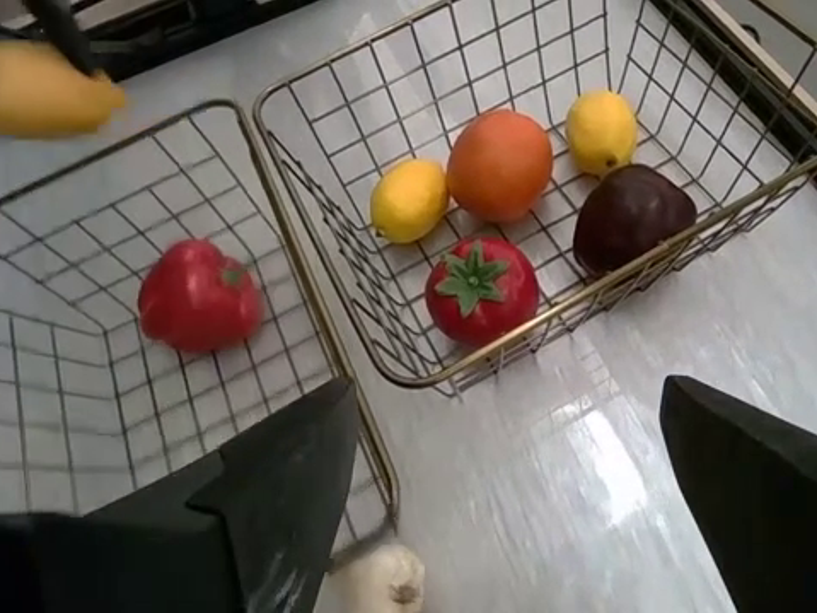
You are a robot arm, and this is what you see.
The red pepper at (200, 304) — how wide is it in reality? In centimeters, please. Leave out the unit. 7.2
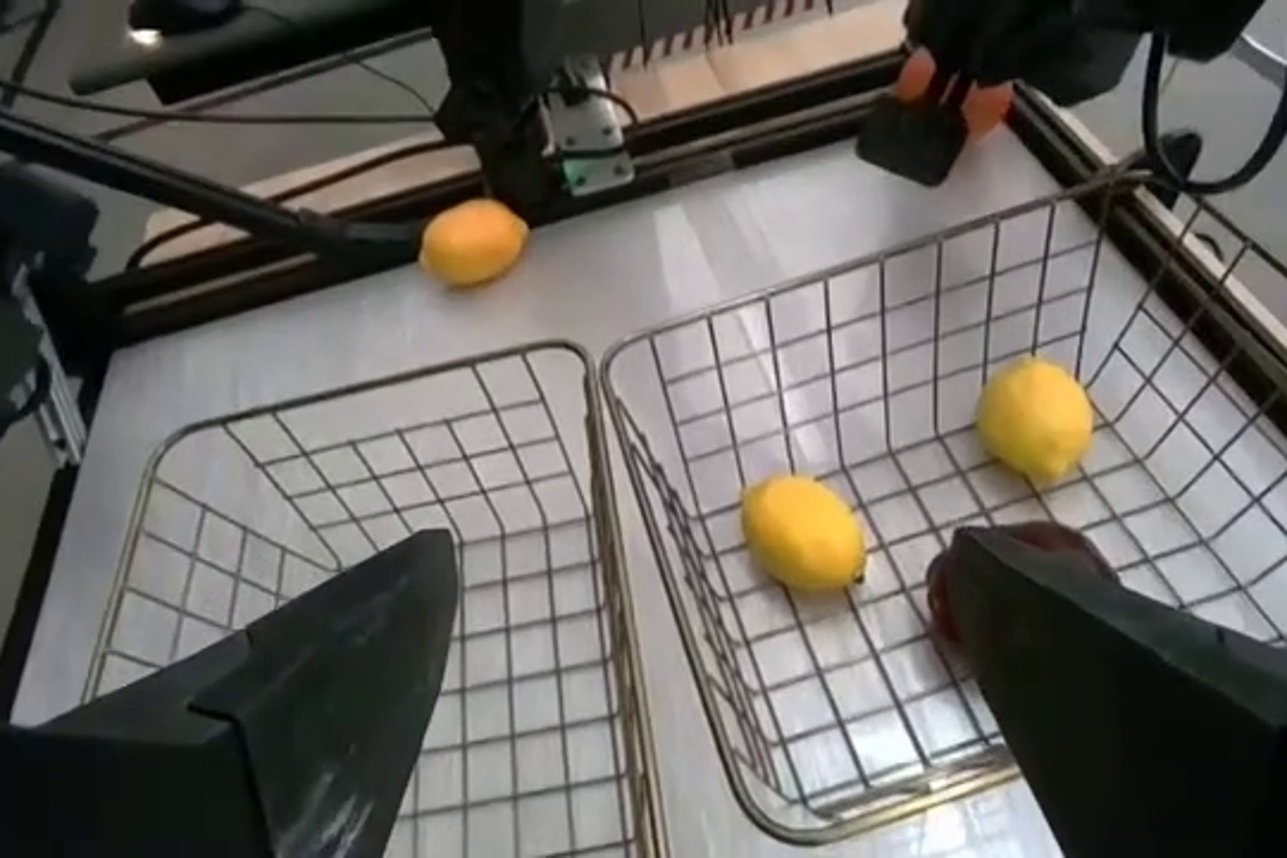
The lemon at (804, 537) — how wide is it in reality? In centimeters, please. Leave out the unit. 5.6
